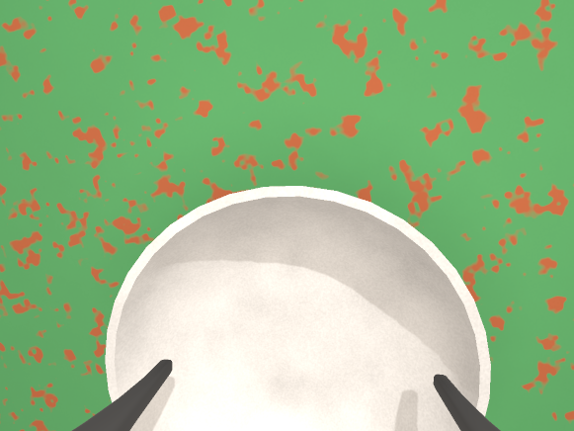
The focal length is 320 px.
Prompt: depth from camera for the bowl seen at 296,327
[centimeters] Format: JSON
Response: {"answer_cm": 12.5}

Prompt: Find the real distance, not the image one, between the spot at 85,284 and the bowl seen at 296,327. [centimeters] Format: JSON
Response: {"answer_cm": 8.9}

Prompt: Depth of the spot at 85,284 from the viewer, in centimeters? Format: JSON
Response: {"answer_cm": 13.6}

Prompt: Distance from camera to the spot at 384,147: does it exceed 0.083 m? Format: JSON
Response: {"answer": true}

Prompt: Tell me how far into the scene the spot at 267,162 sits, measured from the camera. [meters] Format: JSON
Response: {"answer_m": 0.121}

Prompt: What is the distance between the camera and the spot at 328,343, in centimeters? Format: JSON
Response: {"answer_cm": 12.5}

